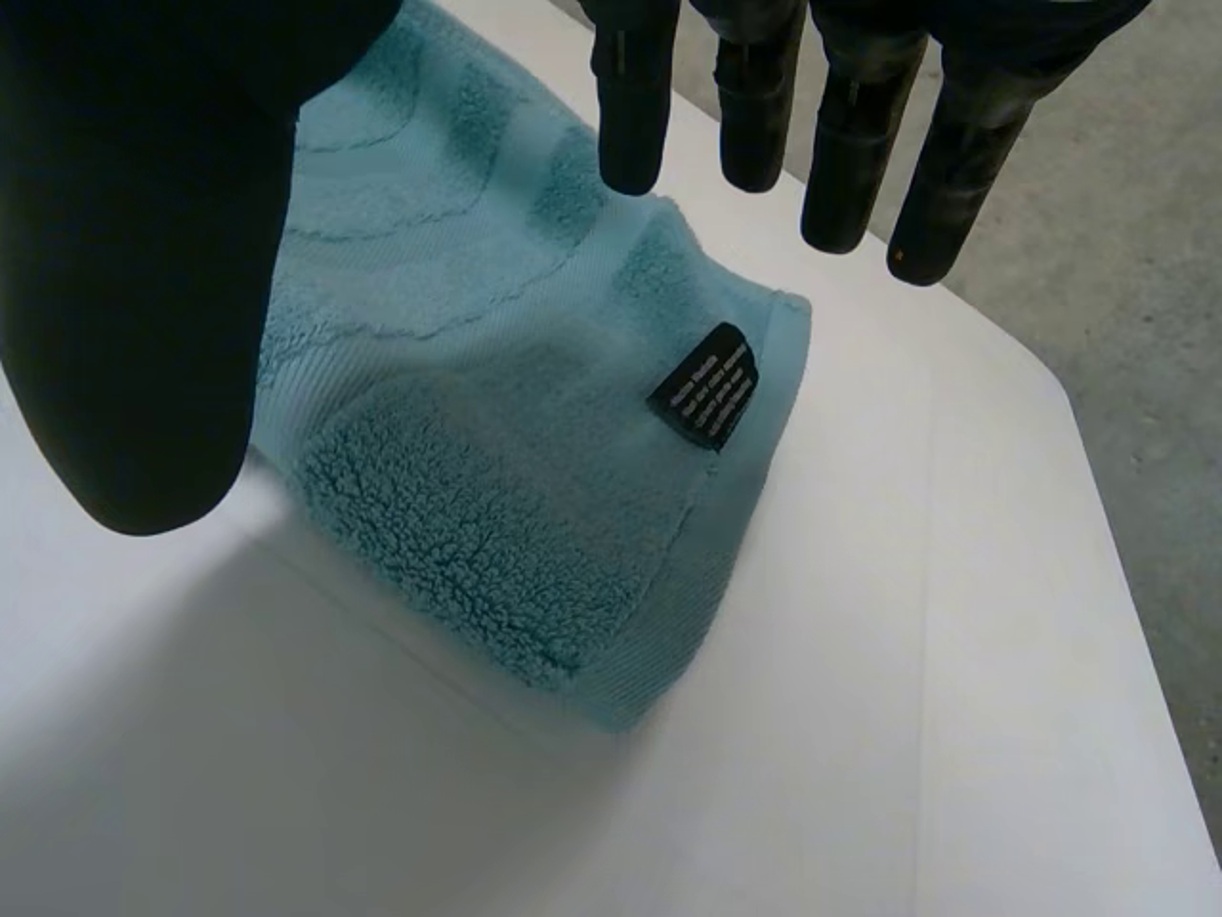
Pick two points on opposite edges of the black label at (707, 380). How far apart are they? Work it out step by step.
Actual size ≈ 2.5 cm
Opposite edges: (683, 358), (742, 413)
Apparent size = √((742 − 683)² + (413 − 358)²) = 81 px
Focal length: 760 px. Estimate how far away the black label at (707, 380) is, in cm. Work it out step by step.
Distance = focal length × actual size ÷ apparent size = 760 × 2.5 ÷ 81 = 23.5 cm
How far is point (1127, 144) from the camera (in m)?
0.51
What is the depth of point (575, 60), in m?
0.53
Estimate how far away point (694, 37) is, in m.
0.57
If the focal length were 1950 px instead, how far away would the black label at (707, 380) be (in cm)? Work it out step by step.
Distance = focal length × actual size ÷ apparent size = 1950 × 2.5 ÷ 81 = 60.2 cm
